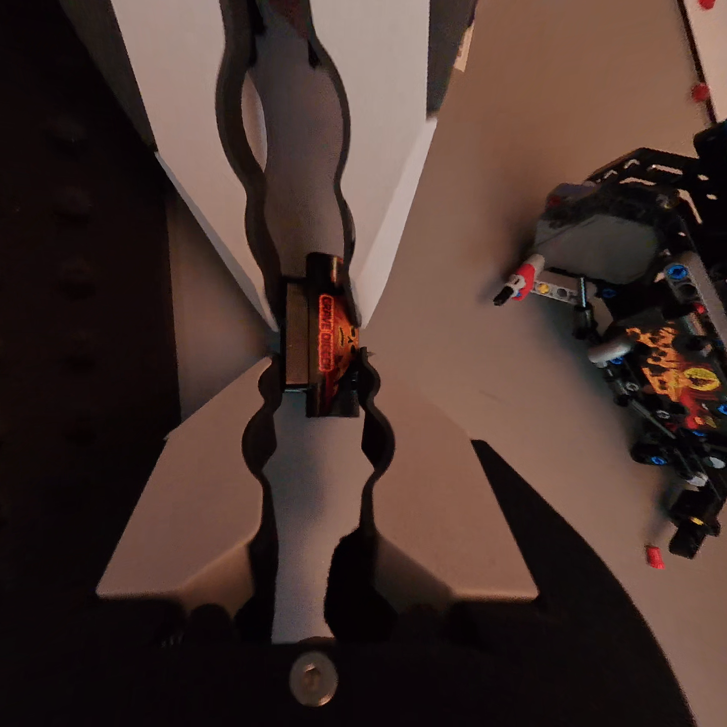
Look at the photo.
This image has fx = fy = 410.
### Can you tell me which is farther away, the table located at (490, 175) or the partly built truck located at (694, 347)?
The table.

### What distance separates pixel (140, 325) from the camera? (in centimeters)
Approximately 12.0 cm.

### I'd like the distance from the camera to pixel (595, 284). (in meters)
Approximately 0.194 m.

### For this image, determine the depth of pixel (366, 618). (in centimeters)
Approximately 14.9 cm.

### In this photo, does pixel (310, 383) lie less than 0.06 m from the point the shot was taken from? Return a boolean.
False

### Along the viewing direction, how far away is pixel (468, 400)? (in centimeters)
Approximately 18.8 cm.

